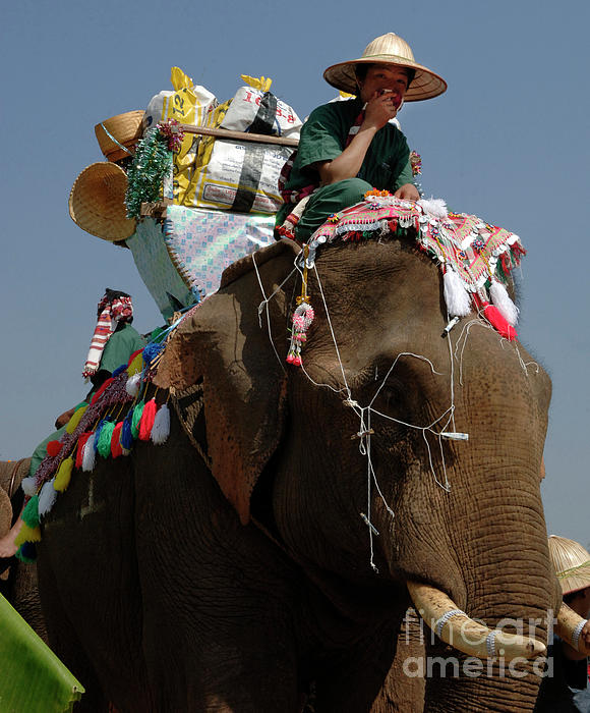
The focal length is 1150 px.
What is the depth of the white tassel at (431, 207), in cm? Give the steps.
Opposite edges: (418, 204), (447, 207)
True size: about 11.8 cm
Size in the image = sqrt((447 - 418)^2 + (207 - 204)^2) = 29 px
Depth = focal length * true size / size in the image = 1150 * 11.8 / 29 = 467.9 cm
